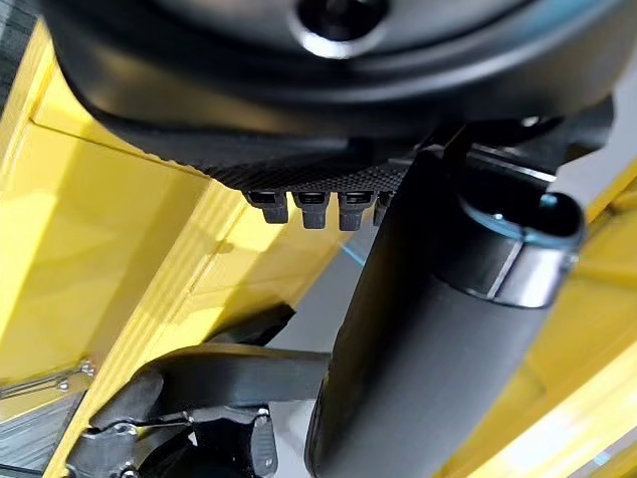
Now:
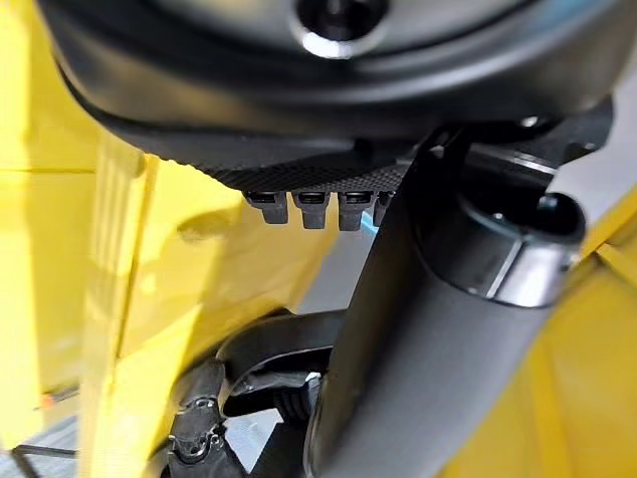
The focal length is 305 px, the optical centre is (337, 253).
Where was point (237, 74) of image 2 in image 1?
on the gripper
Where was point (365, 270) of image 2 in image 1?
on the gripper
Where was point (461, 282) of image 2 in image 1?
on the gripper
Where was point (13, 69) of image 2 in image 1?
hidden
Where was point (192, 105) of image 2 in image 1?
on the gripper
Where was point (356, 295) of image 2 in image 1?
on the gripper
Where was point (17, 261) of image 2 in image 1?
[32, 221]
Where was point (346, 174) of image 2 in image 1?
on the gripper
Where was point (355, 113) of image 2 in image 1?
on the gripper
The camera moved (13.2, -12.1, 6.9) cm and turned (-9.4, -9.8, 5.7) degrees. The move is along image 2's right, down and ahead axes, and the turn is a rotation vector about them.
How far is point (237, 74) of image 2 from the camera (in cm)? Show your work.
Match in image 1: it moves with the camera, so can't triangulate
Estimated depth ≈ 4.2 cm
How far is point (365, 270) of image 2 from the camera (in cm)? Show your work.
Match in image 1: it moves with the camera, so can't triangulate
Estimated depth ≈ 6.7 cm
